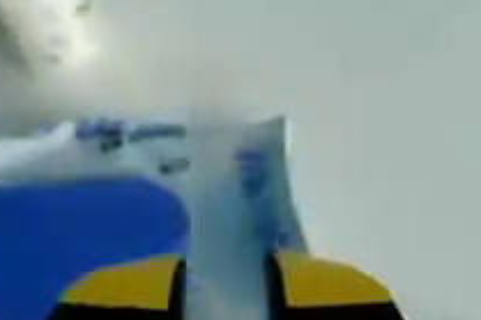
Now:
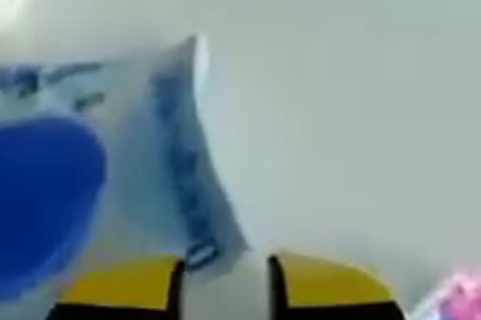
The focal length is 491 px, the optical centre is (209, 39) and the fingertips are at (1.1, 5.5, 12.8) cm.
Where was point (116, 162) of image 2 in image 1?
[199, 230]
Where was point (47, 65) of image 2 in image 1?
[128, 122]
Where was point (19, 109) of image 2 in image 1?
[99, 163]
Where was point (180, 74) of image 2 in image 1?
[269, 153]
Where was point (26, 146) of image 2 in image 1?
[105, 201]
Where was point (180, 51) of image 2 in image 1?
[268, 129]
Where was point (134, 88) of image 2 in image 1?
[220, 159]
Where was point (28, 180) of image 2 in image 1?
[106, 236]
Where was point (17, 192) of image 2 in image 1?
[100, 249]
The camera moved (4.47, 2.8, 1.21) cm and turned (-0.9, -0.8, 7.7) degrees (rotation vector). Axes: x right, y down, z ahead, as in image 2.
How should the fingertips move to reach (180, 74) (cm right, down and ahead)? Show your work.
Match in image 1: (269, 153)
Lens distortion: small
Without the rotation = (269, 153) rotated by (0.9, 0.8, -7.7) degrees = (290, 136)
Parallax in x = 290 − 180 = 110 px
Pixels from centre = 290 − 209 = 81 px
Depth = (focal length × move right − pixels from centre × move ahead) ÷ parallax = (491 × 4.47 − 81 × 1.21) ÷ 110 = (2194.77 − 98.01) ÷ 110 = 2096.76 ÷ 110 = 19.1 cm
Right of the camera = (x − centre x) × depth ÷ focal length = (180 − 209) × 19.1 ÷ 491 = -1.1 cm
Down from the camera = (y − centre y) × depth ÷ focal length = (74 − 39) × 19.1 ÷ 491 = 1.4 cm
Offset = (right, down, depth) − fingertips = (-1.1, 1.4, 19.1) − (1.1, 5.5, 12.8) = (-2.2, -4.1, 6.3) cm
Between the fingers? no
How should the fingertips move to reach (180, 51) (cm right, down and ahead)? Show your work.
Match in image 1: (268, 129)
Lens distortion: small
Without the rotation = (268, 129) rotated by (0.9, 0.8, -7.7) degrees = (286, 112)
Parallax in x = 286 − 180 = 106 px
Pixels from centre = 286 − 209 = 77 px
Depth = (focal length × move right − pixels from centre × move ahead) ÷ parallax = (491 × 4.47 − 77 × 1.21) ÷ 106 = (2194.77 − 93.17) ÷ 106 = 2101.6 ÷ 106 = 19.8 cm
Right of the camera = (x − centre x) × depth ÷ focal length = (180 − 209) × 19.8 ÷ 491 = -1.2 cm
Down from the camera = (y − centre y) × depth ÷ focal length = (51 − 39) × 19.8 ÷ 491 = 0.5 cm
Offset = (right, down, depth) − fingertips = (-1.2, 0.5, 19.8) − (1.1, 5.5, 12.8) = (-2.3, -5.0, 7.0) cm
Between the fingers? no
